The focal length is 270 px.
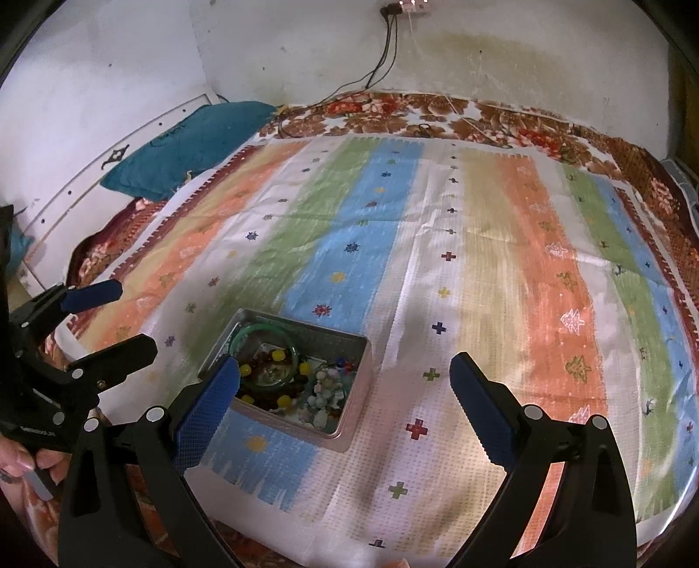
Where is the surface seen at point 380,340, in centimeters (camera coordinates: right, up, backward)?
(3.4, -6.0, -29.2)

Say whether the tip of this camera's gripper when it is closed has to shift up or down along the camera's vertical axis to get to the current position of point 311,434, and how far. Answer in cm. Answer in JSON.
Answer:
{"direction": "down", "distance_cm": 7.5}

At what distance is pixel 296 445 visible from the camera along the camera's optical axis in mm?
220

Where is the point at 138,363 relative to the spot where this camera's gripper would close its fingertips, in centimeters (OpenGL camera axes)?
(-11.0, -0.4, 2.7)

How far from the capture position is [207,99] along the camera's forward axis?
0.938 m

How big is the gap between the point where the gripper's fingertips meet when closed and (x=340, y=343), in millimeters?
114

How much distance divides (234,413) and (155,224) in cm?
59.1

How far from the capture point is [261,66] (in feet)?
2.747

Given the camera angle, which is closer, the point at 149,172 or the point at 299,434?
the point at 299,434

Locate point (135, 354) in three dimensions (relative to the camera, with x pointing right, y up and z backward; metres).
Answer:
(-0.108, -0.035, -0.101)

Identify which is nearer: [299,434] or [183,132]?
[299,434]

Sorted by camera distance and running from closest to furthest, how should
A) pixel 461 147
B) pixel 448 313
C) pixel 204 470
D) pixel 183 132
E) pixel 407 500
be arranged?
pixel 407 500
pixel 204 470
pixel 448 313
pixel 461 147
pixel 183 132

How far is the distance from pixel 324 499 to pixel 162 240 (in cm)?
60.0

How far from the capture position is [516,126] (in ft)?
2.018

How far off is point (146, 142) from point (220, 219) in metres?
0.742

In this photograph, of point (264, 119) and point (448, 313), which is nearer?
point (448, 313)

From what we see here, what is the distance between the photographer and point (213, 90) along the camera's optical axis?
95.2 centimetres

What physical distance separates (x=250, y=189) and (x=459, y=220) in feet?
1.539

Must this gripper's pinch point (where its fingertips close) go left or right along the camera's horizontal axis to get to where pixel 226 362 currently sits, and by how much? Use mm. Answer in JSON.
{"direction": "left", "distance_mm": 48}

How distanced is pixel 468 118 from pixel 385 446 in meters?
0.901

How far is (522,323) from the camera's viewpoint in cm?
27.4

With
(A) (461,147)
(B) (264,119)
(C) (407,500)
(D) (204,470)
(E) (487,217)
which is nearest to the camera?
(C) (407,500)

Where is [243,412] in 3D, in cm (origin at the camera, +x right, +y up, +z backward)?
(-10.3, -12.4, -22.6)

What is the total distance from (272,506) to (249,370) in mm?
149

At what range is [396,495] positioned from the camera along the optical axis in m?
0.173

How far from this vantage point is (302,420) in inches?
9.08

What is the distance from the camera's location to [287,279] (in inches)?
14.76
